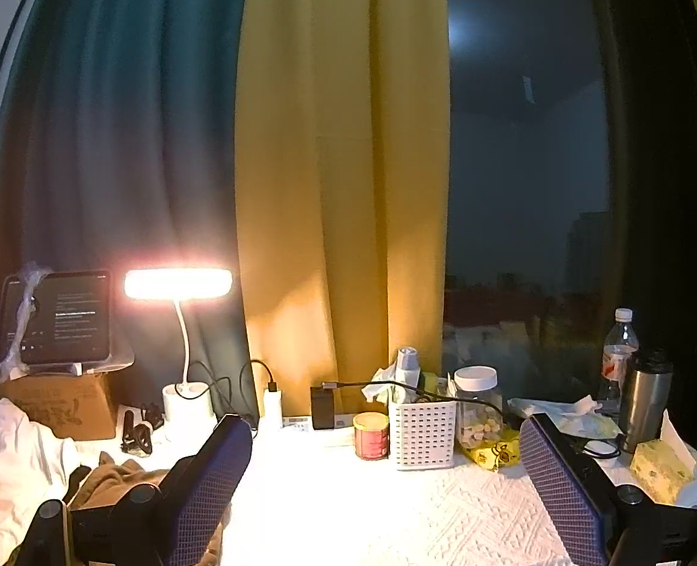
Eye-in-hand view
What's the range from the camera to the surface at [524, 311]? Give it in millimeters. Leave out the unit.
797

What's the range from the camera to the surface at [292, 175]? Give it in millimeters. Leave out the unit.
516

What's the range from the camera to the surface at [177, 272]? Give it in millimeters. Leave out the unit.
461

